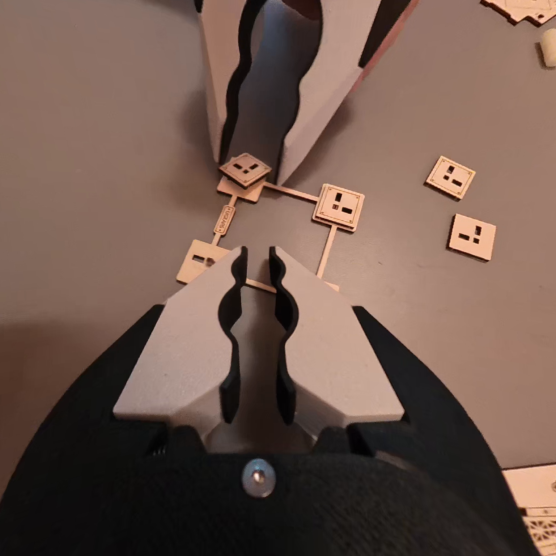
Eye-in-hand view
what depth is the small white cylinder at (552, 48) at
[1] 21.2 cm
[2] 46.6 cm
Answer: 1
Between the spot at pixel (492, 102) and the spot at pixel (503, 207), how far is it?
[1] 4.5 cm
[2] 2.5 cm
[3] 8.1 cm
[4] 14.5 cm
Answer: 3
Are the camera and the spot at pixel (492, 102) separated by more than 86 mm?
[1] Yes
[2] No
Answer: 1
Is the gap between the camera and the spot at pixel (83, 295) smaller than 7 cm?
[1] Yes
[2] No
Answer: 2
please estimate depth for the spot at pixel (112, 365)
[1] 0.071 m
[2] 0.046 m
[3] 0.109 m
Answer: 1
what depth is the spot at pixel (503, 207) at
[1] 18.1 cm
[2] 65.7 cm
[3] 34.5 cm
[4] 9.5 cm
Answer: 1
